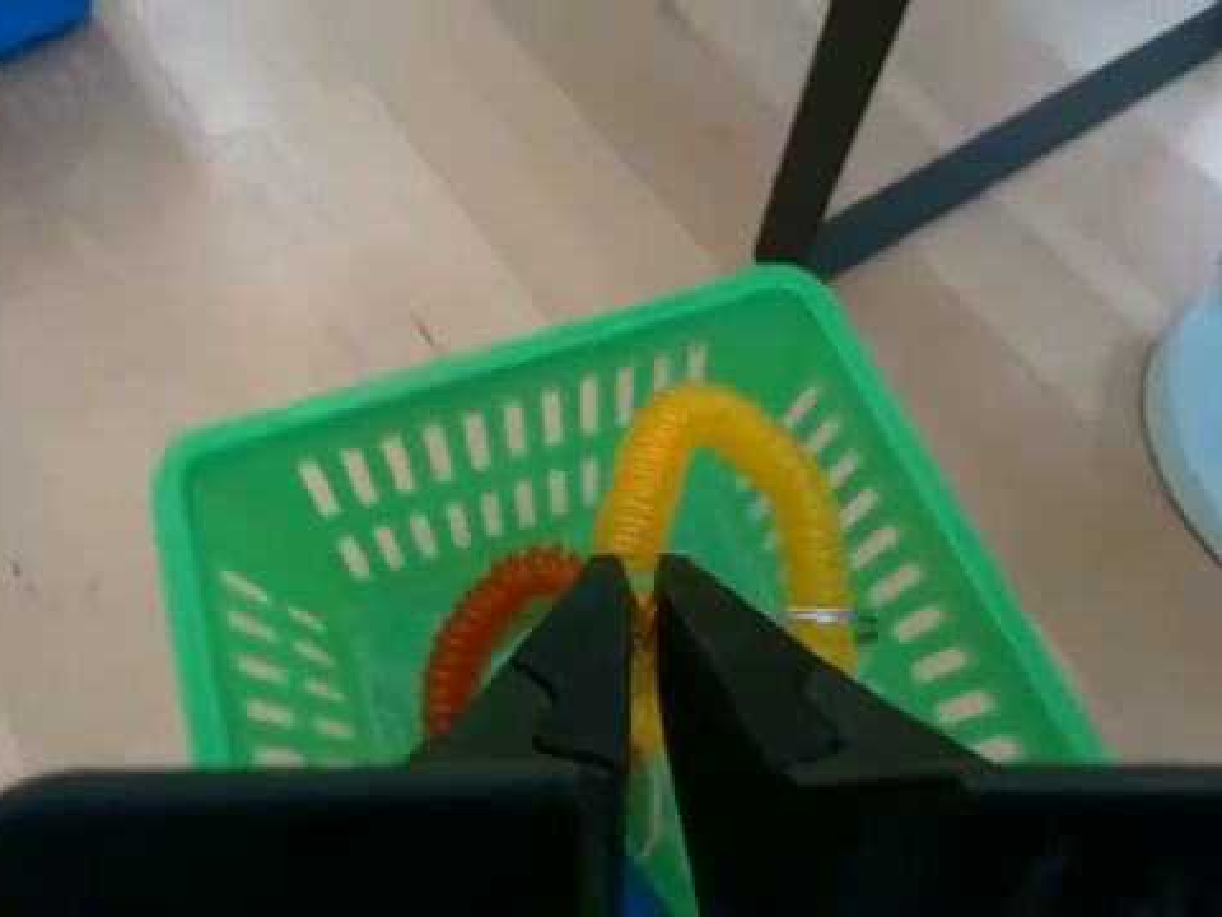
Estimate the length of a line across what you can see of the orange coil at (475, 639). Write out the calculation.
True size ≈ 3.8 cm
Edges: (425, 698), (556, 545)
Apparent size = √((556 - 425)² + (698 - 545)²) = 201 px
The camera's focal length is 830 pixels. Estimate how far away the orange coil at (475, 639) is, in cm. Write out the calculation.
Distance from the camera = focal length × true size / apparent size = 830 × 3.8 / 201 = 15.7 cm
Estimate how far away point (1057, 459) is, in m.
0.194
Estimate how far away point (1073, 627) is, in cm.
17.7
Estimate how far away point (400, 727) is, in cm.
16.0
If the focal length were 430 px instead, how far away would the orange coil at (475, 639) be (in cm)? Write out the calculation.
Distance from the camera = focal length × true size / apparent size = 430 × 3.8 / 201 = 8.1 cm
